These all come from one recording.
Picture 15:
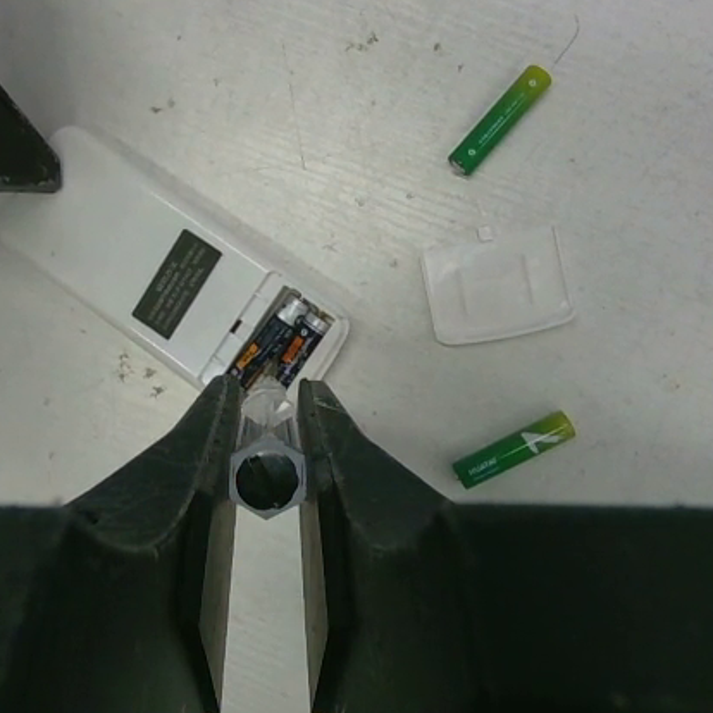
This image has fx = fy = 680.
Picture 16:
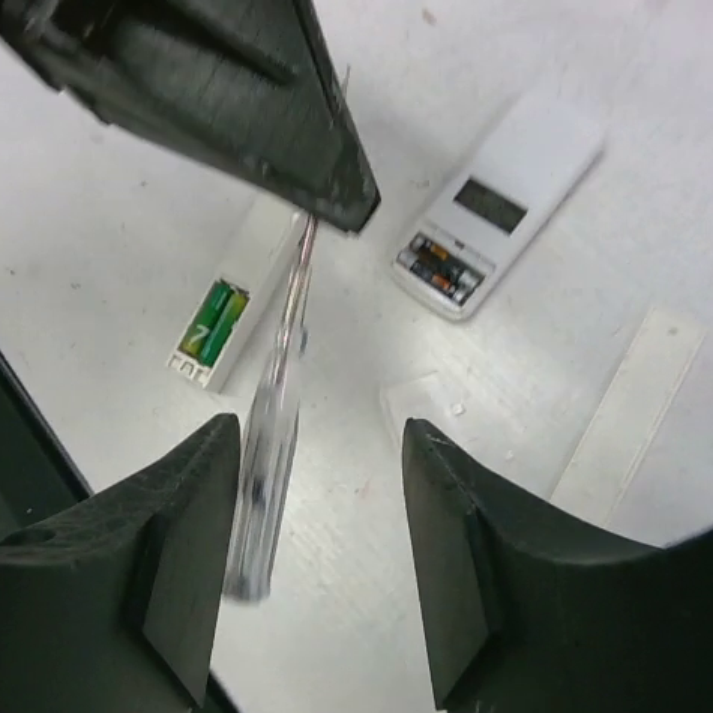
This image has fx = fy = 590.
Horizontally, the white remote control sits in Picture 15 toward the left.
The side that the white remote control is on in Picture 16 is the right.
